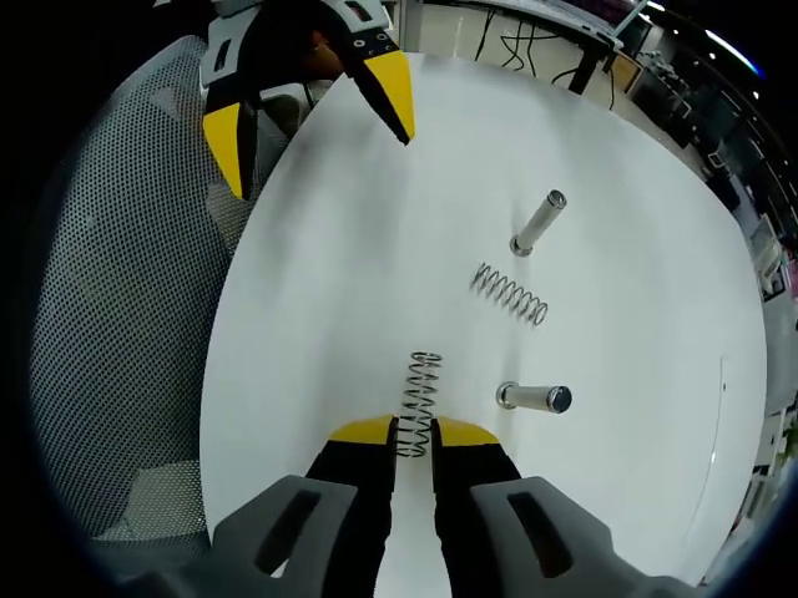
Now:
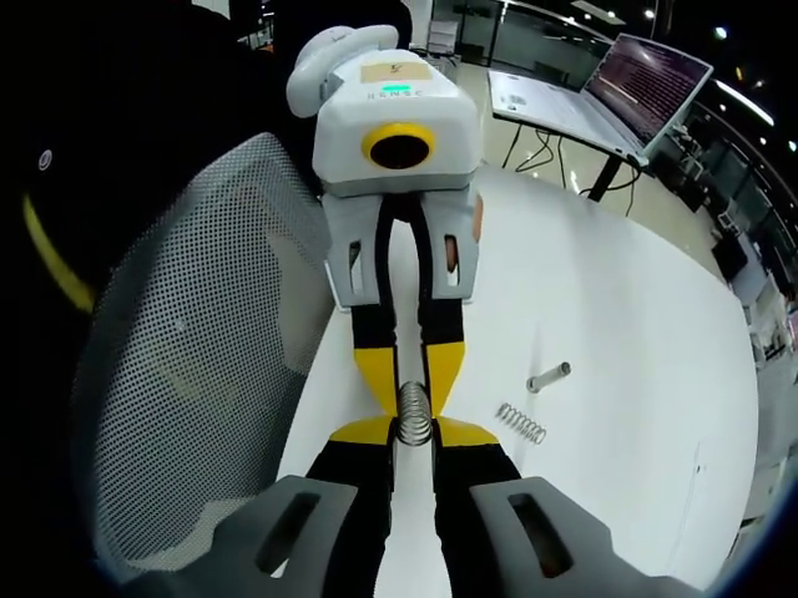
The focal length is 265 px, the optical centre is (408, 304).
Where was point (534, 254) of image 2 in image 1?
[502, 120]
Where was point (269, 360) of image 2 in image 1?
[195, 254]
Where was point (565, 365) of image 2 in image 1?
[554, 195]
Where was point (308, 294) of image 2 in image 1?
hidden
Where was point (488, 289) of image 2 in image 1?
[447, 147]
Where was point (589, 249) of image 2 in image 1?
[568, 124]
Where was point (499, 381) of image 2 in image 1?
[471, 240]
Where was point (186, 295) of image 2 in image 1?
[107, 193]
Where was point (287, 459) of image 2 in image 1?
[215, 370]
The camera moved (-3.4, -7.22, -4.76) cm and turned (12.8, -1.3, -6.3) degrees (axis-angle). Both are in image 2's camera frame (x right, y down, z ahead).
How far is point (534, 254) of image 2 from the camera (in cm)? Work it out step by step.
Match in image 1: (502, 120)
Lens distortion: too large to triangulate
Depth: about 31.2 cm
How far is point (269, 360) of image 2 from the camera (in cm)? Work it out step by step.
Match in image 1: (195, 254)
Lens distortion: too large to triangulate
Depth: about 21.3 cm
